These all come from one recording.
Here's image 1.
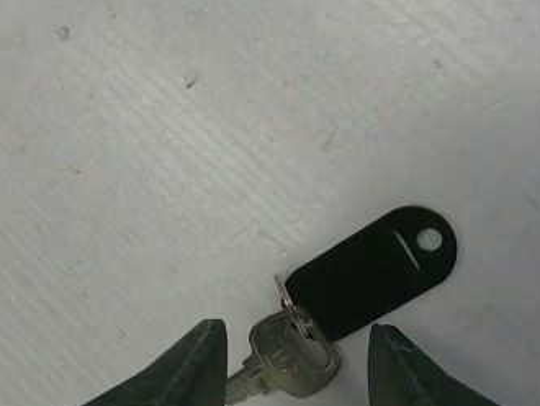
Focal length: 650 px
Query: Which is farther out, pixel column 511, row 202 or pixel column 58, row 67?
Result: pixel column 58, row 67
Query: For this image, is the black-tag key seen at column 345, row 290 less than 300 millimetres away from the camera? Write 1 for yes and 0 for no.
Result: 1
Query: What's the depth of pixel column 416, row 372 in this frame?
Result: 105 millimetres
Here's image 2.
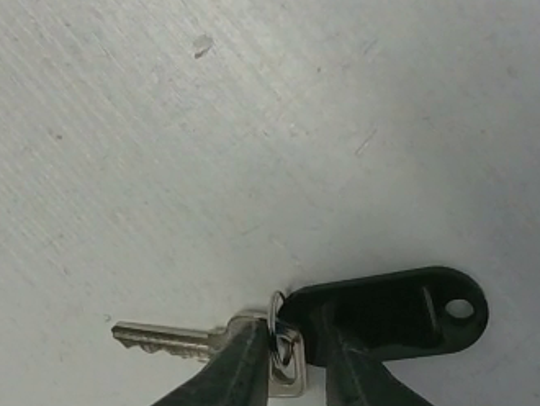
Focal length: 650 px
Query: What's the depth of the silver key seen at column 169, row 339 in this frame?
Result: 165 millimetres
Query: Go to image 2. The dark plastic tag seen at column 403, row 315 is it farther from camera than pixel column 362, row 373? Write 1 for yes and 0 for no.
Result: 1
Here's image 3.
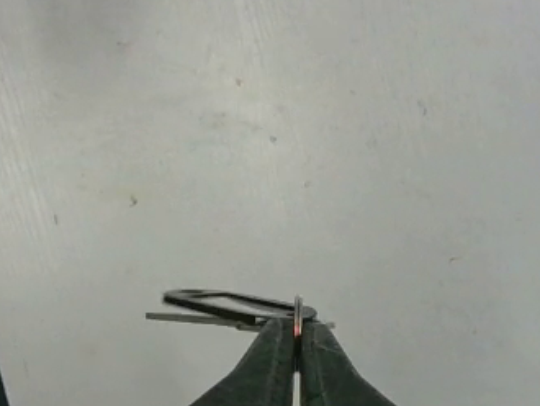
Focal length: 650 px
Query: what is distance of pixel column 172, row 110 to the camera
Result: 435 millimetres
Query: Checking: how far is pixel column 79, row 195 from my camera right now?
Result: 425 millimetres
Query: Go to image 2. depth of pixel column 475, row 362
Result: 143 millimetres
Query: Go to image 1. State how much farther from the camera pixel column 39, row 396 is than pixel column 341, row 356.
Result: 29 millimetres
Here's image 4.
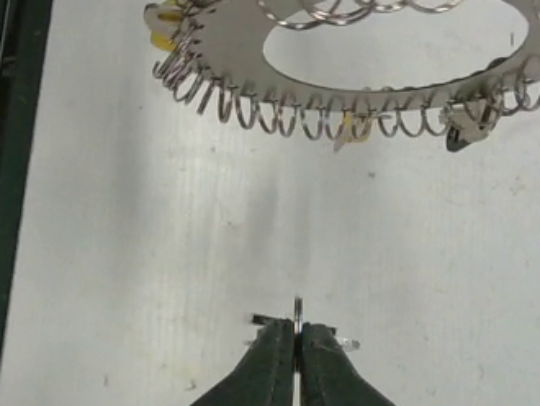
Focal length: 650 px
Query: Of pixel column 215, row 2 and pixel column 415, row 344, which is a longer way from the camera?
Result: pixel column 415, row 344
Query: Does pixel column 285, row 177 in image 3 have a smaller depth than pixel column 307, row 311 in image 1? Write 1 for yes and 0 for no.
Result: 0
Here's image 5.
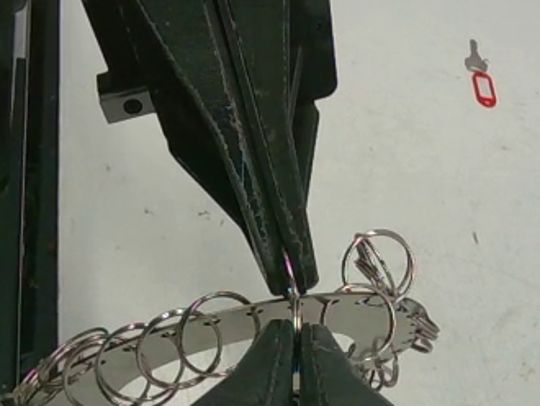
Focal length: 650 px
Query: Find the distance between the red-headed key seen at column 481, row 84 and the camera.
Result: 681 millimetres
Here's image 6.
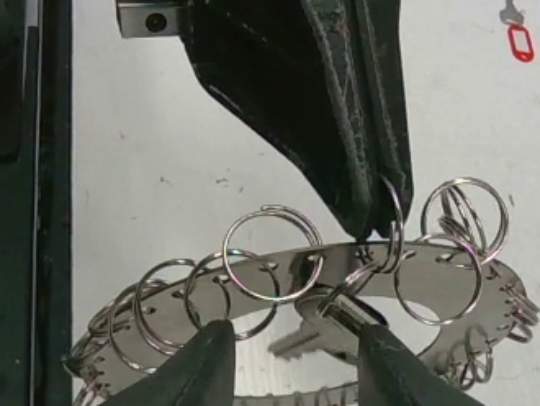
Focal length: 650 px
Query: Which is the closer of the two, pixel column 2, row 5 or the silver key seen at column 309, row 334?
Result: the silver key seen at column 309, row 334
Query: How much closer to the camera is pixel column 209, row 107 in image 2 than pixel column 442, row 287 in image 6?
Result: 27 millimetres
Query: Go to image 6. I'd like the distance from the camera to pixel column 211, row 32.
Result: 178 millimetres
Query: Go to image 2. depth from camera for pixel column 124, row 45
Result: 141 millimetres
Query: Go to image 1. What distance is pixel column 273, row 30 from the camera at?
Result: 162 millimetres
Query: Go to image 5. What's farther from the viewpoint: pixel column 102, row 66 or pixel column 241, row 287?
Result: pixel column 102, row 66
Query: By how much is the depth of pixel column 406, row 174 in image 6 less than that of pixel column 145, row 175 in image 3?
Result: 288 millimetres
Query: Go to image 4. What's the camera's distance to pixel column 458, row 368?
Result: 441 millimetres
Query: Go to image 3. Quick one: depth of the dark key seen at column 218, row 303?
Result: 430 millimetres
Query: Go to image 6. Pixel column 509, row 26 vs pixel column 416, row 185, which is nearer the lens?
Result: pixel column 416, row 185
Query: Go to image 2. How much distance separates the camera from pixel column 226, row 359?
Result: 115 millimetres
